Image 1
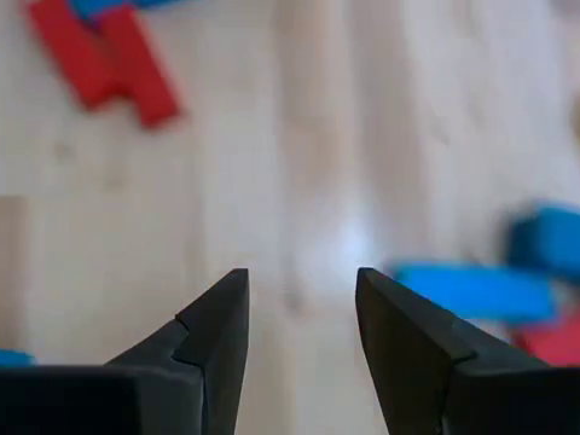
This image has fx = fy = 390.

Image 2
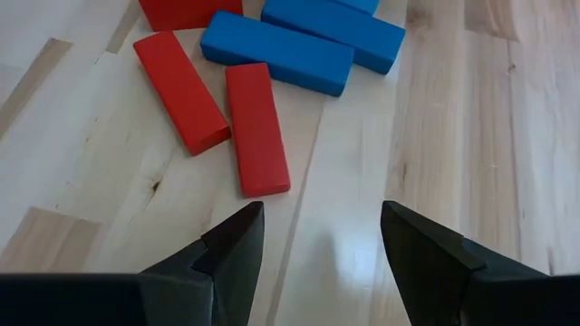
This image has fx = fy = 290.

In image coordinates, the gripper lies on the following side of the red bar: right.
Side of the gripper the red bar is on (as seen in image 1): left
